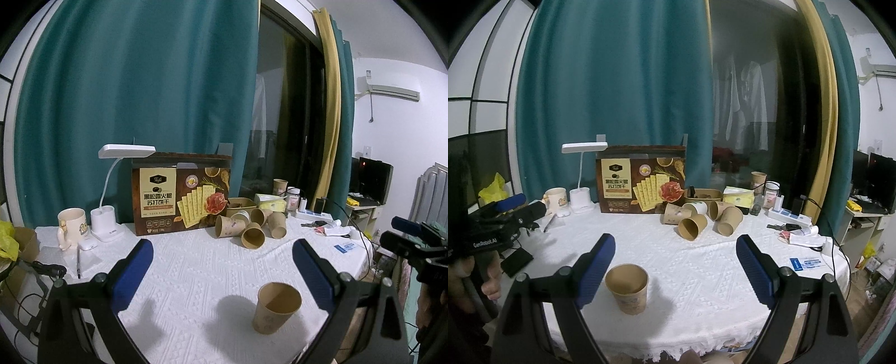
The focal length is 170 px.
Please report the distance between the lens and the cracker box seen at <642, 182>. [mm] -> 608 millimeters
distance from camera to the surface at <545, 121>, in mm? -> 564 millimeters
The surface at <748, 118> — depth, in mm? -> 1238 millimeters
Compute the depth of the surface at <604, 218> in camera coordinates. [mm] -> 589 millimeters
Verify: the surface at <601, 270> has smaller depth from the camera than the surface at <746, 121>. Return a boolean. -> True
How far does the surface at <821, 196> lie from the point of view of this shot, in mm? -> 762 millimeters
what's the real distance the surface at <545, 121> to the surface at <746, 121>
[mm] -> 1363 millimeters
